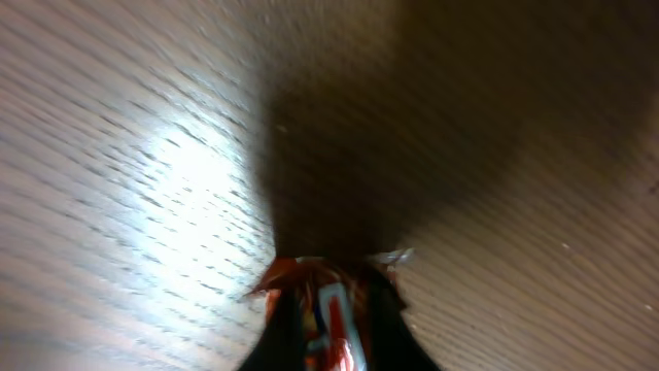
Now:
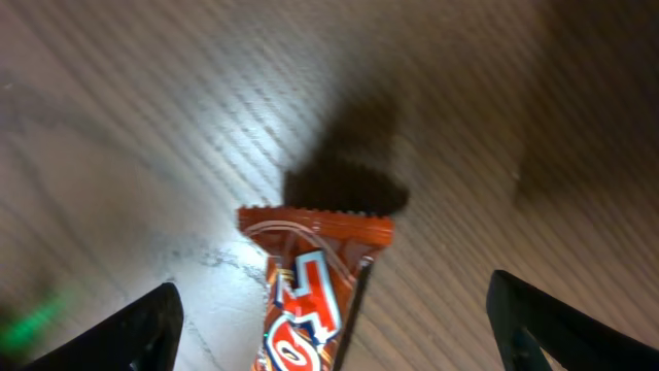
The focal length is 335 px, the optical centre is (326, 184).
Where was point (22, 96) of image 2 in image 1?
out of view
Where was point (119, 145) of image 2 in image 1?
out of view
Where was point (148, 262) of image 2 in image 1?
out of view
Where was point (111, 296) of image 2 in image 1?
out of view
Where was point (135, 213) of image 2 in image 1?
out of view
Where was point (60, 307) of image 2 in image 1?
out of view
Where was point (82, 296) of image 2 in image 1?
out of view
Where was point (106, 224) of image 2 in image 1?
out of view
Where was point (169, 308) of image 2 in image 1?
on the gripper
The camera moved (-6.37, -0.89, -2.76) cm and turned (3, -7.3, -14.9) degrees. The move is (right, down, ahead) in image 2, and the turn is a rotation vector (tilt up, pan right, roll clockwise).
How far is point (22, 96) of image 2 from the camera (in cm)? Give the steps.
In image 1: out of view, so can't triangulate
Depth ≈ 13.7 cm
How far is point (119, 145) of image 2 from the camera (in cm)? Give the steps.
In image 1: out of view, so can't triangulate
Depth ≈ 13.8 cm
